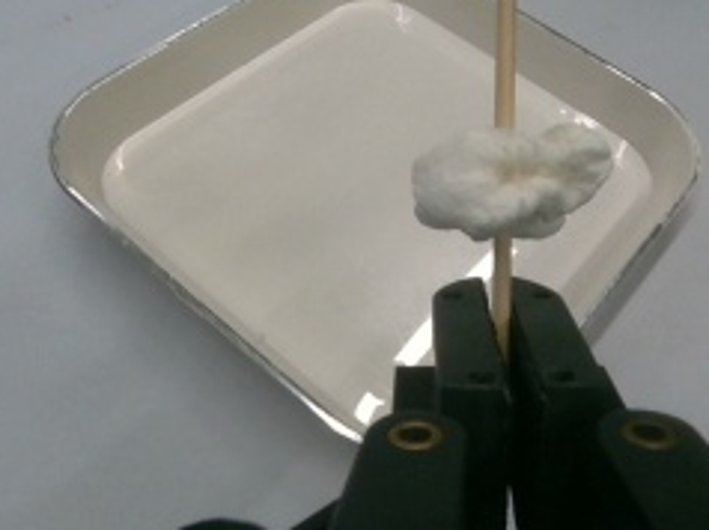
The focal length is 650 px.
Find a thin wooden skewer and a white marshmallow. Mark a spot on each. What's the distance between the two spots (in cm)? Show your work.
Thin wooden skewer: pixel (504, 331), depth ≈ 8.9 cm
White marshmallow: pixel (504, 180), depth ≈ 7.8 cm
Gap across the image ≈ 1.9 cm
Depth gap = 8.9 - 7.8 = 1.1 cm
Straight-line distance = √(gap across the image² + depth gap²) = √(1.9² + 1.1²) = 2.2 cm
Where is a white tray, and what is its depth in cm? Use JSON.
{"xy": [236, 150], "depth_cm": 20.1}
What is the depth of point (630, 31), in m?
0.257
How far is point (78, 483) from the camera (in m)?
0.149
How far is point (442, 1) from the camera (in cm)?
23.5
